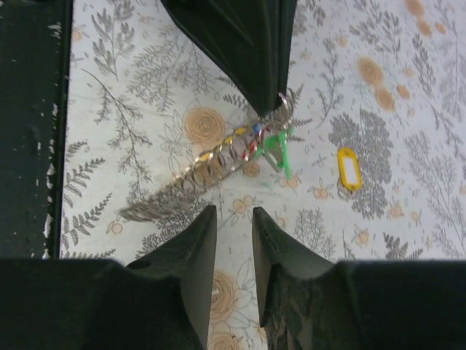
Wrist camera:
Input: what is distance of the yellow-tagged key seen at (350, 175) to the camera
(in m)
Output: 0.296
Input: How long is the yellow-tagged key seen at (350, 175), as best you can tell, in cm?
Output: 4.8
